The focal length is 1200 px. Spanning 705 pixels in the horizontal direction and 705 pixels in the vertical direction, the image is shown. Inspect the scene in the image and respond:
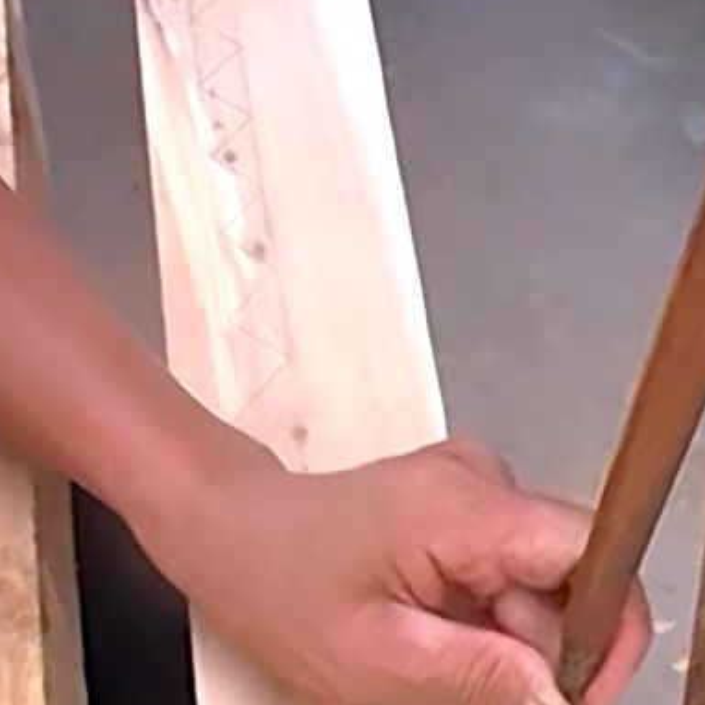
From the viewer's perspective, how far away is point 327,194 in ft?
1.671

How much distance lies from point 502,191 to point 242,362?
0.850 m

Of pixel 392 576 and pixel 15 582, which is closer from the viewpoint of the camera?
pixel 392 576

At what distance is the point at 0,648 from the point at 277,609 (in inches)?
5.21

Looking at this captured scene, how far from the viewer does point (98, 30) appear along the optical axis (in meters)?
1.481

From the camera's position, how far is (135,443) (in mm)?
383

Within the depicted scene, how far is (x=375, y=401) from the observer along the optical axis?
1.485 ft

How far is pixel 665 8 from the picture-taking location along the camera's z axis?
1.386 meters

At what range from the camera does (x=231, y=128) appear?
0.535m

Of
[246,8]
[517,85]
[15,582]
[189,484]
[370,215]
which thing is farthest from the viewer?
[517,85]

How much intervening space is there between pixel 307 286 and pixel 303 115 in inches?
3.57

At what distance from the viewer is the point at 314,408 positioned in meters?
0.457

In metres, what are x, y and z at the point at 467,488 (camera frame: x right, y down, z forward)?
(0.031, 0.037, 0.320)

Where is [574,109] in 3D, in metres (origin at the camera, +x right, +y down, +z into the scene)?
(0.246, -0.268, 1.311)

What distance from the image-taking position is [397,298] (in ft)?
1.559

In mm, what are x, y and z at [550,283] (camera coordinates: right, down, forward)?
(201, -70, 1202)

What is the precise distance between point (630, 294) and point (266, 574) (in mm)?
888

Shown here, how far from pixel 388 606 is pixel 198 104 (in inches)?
11.46

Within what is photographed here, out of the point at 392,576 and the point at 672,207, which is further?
the point at 672,207

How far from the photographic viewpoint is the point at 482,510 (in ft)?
1.040

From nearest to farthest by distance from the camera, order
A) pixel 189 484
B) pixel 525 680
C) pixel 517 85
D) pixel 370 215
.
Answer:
pixel 525 680, pixel 189 484, pixel 370 215, pixel 517 85

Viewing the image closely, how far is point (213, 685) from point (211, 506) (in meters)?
0.069

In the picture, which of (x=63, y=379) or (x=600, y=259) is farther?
(x=600, y=259)
